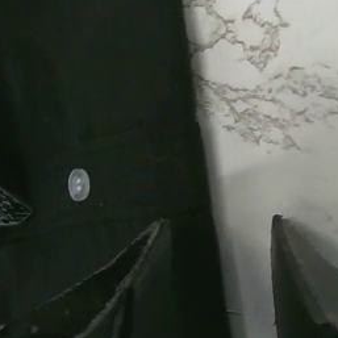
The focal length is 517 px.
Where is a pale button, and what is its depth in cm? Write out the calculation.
Pixel: (78, 184)
Endpoints: (79, 169), (79, 201)
Apparent size = 201 - 169 = 32 px
True size ≈ 1.4 cm
Depth = focal length × true size / apparent size = 517 × 1.4 / 32 = 22.6 cm
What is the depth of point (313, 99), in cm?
14.3
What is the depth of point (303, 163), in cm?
14.7
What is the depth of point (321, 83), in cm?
14.0
